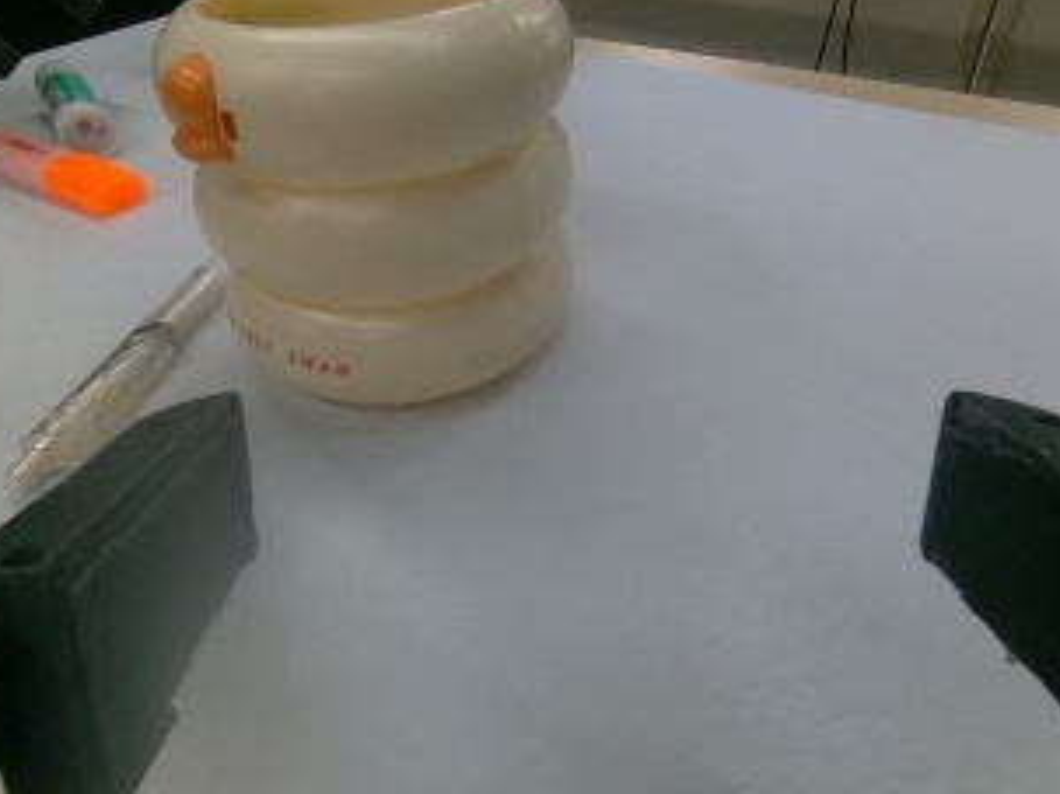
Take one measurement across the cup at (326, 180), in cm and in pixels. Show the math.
True size ≈ 9.3 cm
Opposite edges: (194, 180), (568, 180)
Size in pixels = 568 − 194 = 374 px
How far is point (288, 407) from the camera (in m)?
0.21
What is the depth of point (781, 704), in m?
0.14
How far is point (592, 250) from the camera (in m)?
0.27
